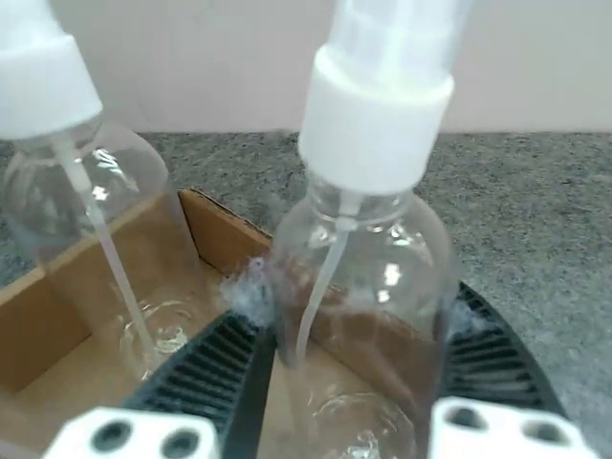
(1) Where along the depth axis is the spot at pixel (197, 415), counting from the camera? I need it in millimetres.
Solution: Maybe 80mm.
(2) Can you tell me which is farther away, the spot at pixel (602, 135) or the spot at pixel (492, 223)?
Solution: The spot at pixel (602, 135) is further.
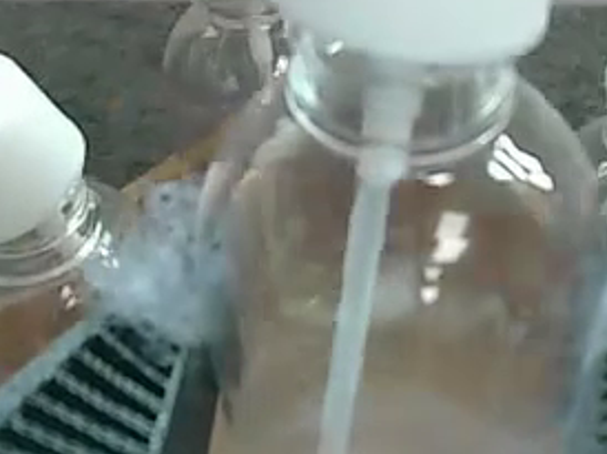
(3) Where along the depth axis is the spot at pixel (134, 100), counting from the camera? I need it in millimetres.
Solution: Maybe 331mm.
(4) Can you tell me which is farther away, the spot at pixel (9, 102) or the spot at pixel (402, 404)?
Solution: The spot at pixel (9, 102) is further.
